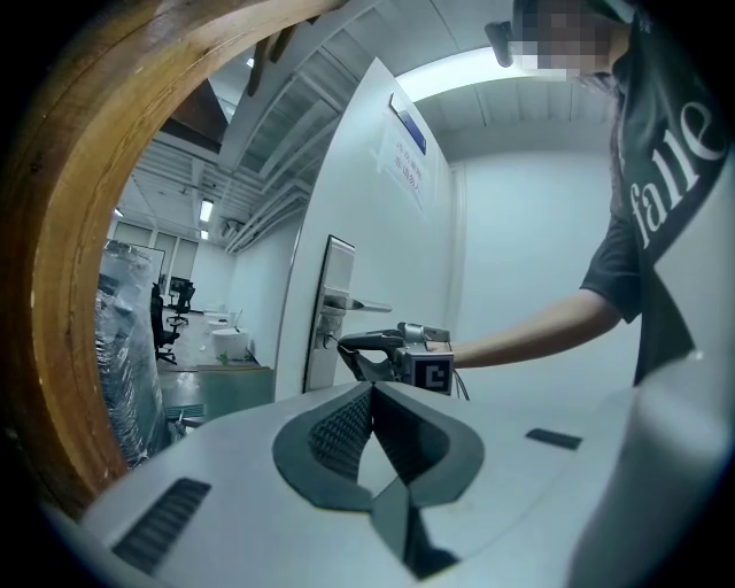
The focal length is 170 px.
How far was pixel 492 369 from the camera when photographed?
2.546ft

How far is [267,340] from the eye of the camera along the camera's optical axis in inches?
114.80

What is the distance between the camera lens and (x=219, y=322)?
332.0 centimetres

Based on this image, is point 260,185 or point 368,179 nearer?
point 368,179

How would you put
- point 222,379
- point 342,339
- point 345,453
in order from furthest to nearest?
1. point 222,379
2. point 342,339
3. point 345,453

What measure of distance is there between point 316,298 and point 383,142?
51.1 centimetres

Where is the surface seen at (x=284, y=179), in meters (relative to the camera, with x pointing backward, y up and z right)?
(-2.058, 1.643, -1.216)

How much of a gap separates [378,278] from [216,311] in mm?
5476

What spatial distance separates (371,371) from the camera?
28.0 cm

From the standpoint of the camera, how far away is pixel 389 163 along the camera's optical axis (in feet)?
1.533

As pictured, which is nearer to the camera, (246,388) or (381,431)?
(381,431)

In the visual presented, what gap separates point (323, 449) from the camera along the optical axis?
2.37 inches

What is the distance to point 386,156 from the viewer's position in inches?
17.79

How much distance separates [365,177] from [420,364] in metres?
0.442

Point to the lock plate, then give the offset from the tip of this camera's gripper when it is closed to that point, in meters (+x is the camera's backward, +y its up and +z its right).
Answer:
[330, 302], offset (-0.232, 0.038, -0.087)

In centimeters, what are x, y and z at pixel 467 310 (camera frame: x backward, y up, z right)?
(-89.9, -8.9, 55.3)

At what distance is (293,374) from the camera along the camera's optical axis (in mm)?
297

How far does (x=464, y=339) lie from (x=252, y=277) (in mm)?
4414
